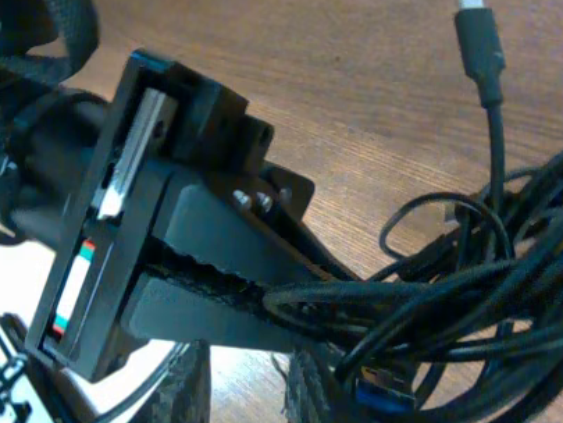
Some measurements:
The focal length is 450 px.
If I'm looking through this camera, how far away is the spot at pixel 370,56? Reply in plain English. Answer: Looking through the camera, the spot at pixel 370,56 is about 326 millimetres away.
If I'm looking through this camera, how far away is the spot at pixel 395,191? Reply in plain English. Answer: Looking through the camera, the spot at pixel 395,191 is about 290 millimetres away.
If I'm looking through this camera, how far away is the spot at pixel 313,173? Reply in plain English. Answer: Looking through the camera, the spot at pixel 313,173 is about 326 millimetres away.
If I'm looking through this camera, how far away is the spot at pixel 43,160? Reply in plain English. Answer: Looking through the camera, the spot at pixel 43,160 is about 137 millimetres away.
